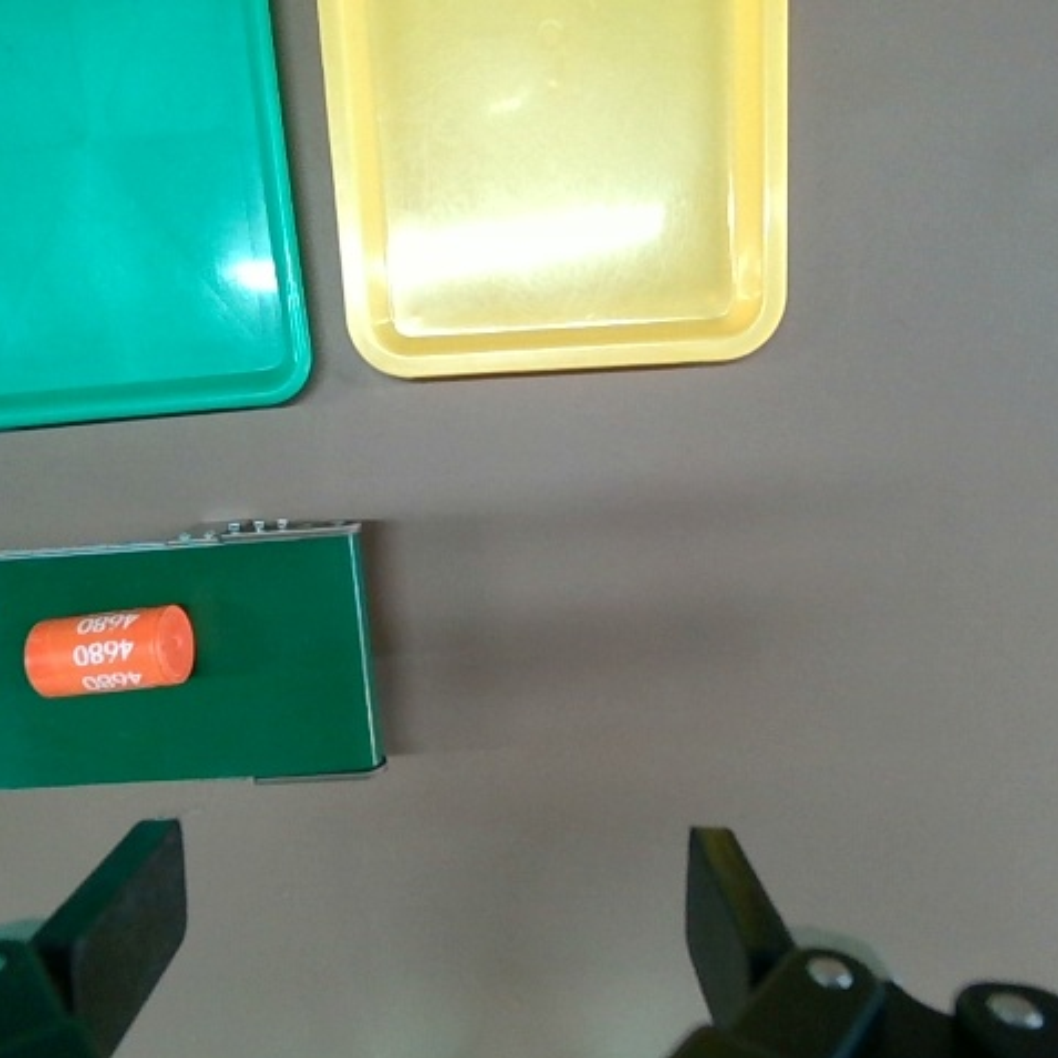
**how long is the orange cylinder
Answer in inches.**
About 3.8 inches.

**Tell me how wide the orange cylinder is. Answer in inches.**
About 1.8 inches.

